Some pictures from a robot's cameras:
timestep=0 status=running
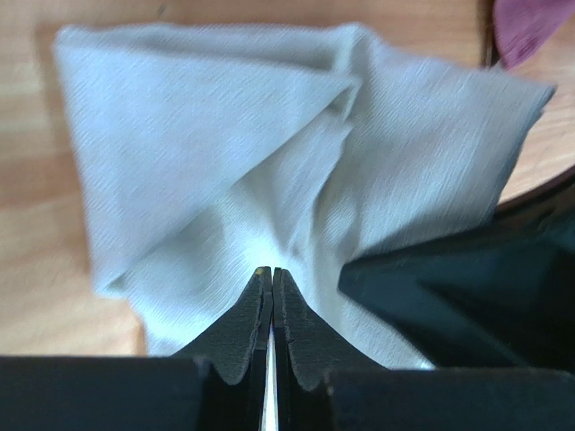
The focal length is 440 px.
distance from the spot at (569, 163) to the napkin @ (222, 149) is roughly 32.9 cm
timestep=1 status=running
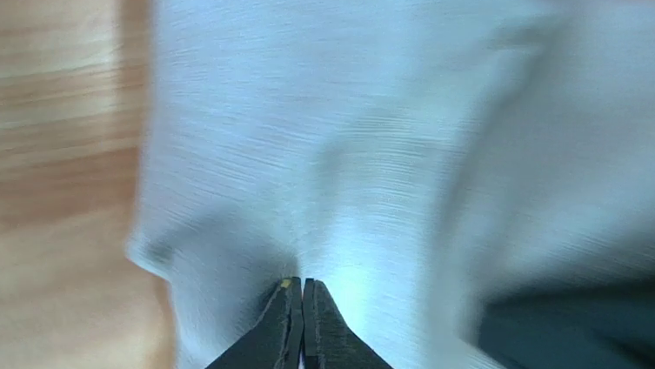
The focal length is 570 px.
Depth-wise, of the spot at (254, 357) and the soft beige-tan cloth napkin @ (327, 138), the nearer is the spot at (254, 357).
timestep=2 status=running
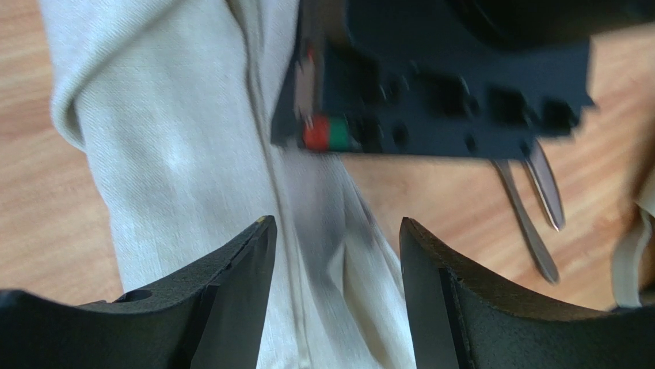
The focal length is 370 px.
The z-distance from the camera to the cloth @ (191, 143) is 18.3 cm.
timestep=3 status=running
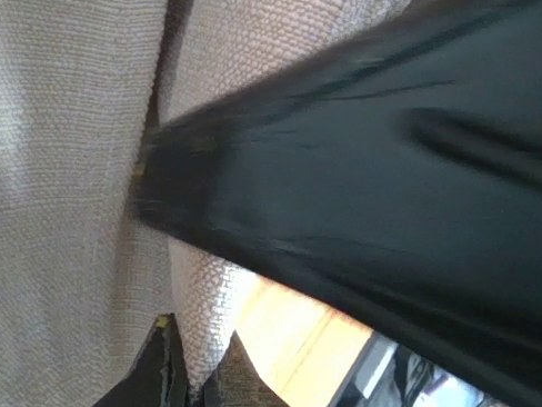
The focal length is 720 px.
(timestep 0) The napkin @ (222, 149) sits 14.2 cm from the camera.
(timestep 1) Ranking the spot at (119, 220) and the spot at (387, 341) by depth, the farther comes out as the spot at (387, 341).
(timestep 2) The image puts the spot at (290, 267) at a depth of 20.4 cm.
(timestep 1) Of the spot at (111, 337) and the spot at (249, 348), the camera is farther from the spot at (111, 337).
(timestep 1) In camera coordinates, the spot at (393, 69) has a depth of 15.4 cm.
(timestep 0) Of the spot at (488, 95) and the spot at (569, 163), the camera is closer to the spot at (488, 95).
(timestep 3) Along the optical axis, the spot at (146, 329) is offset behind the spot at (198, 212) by 6.8 cm.
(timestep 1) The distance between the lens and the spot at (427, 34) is 15.4 cm.
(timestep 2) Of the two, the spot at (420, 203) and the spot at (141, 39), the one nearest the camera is the spot at (141, 39).
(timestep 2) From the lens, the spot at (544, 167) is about 25.5 cm away.
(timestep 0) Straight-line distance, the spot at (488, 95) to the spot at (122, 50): 11.1 cm.
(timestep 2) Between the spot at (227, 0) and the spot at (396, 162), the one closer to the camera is the spot at (227, 0).
